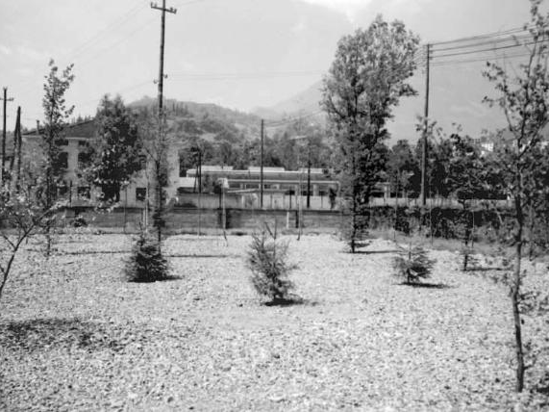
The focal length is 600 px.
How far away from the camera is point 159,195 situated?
23.3 metres

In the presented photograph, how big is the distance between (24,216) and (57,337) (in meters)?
1.94

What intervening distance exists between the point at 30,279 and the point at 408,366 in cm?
1144

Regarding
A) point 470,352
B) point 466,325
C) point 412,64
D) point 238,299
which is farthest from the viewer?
point 412,64

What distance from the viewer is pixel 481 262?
822 inches

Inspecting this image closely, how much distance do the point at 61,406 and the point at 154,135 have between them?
18.7 m

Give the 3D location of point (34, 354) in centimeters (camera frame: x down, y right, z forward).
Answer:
(199, -322, 801)

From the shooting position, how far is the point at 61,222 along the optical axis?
382 inches

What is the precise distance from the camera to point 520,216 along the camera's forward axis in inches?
250

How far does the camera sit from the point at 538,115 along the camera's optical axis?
6.31m

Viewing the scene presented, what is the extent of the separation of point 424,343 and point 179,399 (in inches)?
150

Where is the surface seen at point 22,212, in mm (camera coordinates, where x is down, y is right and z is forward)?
(95, -3846, 9129)

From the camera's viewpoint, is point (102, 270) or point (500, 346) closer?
point (500, 346)

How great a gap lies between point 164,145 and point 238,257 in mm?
5545

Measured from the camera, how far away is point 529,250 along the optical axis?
6.61 meters

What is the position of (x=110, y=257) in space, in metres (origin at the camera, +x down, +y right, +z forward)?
(1.83, -5.85, 21.29)

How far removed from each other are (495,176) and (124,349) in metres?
5.32

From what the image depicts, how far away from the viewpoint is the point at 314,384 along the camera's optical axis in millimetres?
6843

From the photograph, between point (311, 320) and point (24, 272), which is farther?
point (24, 272)

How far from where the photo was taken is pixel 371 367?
7.45m

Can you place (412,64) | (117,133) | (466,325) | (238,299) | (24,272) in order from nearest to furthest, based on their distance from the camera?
(466,325)
(238,299)
(24,272)
(412,64)
(117,133)

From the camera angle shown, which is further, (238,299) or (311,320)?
(238,299)

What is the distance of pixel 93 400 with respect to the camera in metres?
6.47
